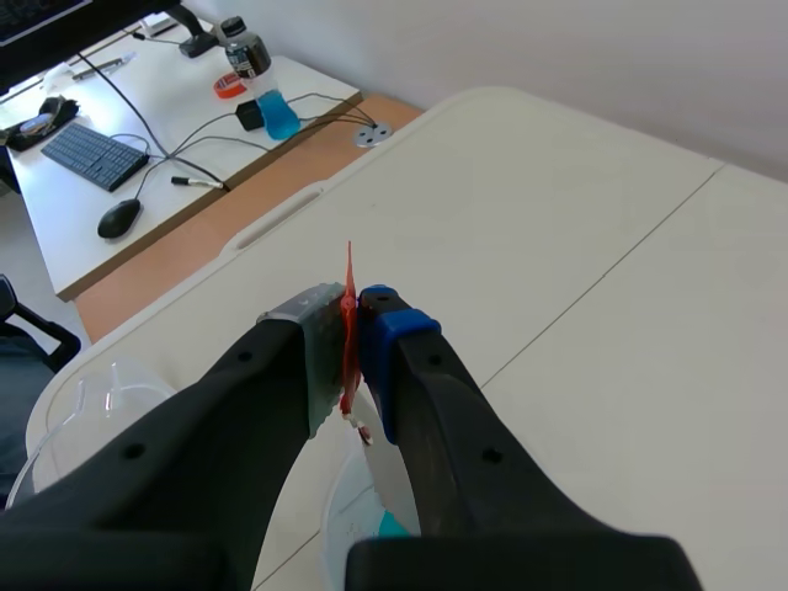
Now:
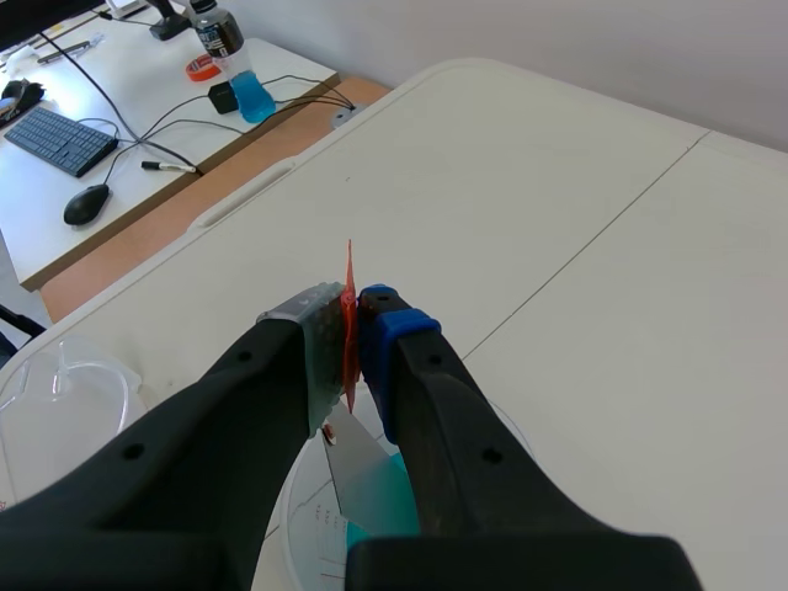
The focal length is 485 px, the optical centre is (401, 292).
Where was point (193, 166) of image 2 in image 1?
[221, 182]
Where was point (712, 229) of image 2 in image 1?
[726, 262]
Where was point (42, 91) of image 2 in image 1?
[77, 107]
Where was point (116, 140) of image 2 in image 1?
[147, 156]
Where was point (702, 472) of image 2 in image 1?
[713, 498]
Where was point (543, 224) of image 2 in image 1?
[562, 254]
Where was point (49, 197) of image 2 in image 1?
[84, 210]
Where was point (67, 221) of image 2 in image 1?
[100, 234]
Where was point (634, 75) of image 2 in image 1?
[652, 102]
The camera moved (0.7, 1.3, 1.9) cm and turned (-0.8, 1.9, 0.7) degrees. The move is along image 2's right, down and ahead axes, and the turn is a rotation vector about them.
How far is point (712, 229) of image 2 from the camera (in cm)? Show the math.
Same point in image 1: (726, 262)
Lens distortion: small
Corrected for the turn = (726, 262) rotated by (0.8, -1.9, -0.7) degrees = (703, 252)
Shift in y = 252 - 229 = 23 px
Pixels from centre = 252 - 292 = -40 px
Depth = (focal length * move down - pixels from centre * move ahead) / shift = (485 * 1.3 - (-40) * 1.9) / 23 = (630.5 - (-76)) / 23 = 706.5 / 23 = 30.7 cm
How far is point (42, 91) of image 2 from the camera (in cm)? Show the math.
Same point in image 1: (77, 107)
Lens distortion: small
Corrected for the turn = (77, 107) rotated by (0.8, -1.9, -0.7) degrees = (49, 99)
Shift in y = 99 - 91 = 8 px, too small to triangulate
Depth ≈ 127.2 cm
